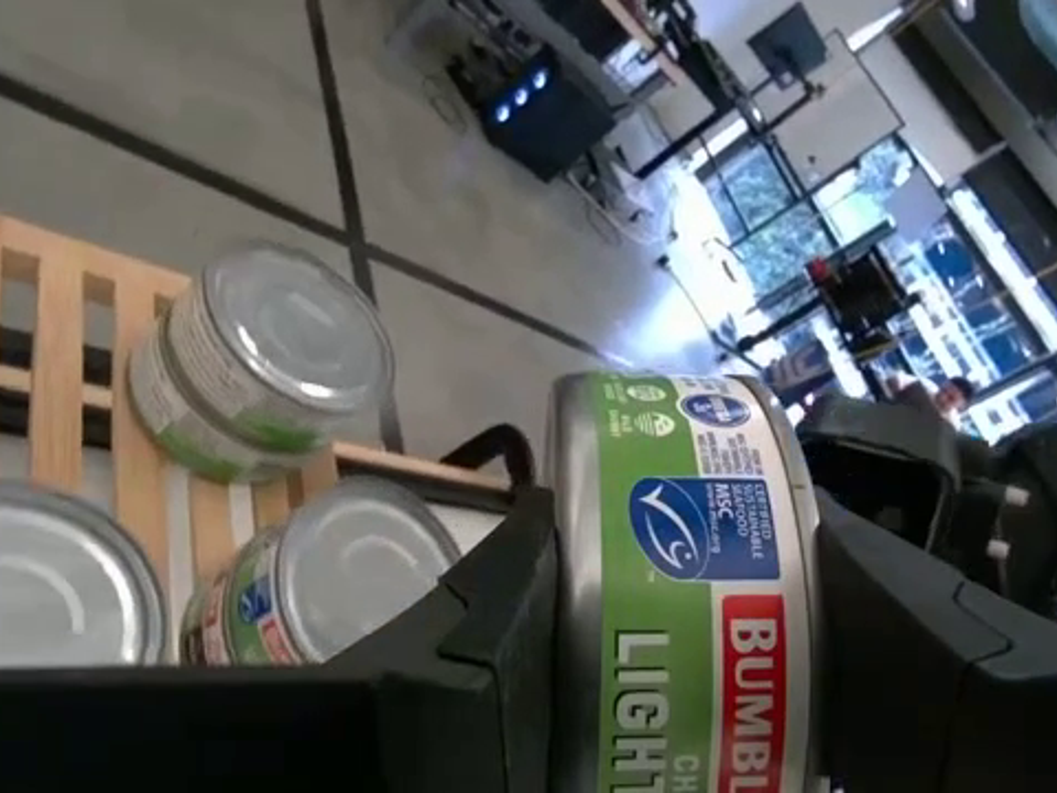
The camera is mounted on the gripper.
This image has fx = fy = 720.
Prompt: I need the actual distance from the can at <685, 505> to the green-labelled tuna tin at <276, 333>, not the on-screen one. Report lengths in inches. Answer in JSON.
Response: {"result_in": 9.4}

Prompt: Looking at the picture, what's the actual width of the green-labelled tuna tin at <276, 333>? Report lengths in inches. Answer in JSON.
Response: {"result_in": 3.0}

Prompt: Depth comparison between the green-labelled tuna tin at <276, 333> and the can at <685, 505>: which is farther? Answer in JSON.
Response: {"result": "green-labelled tuna tin"}

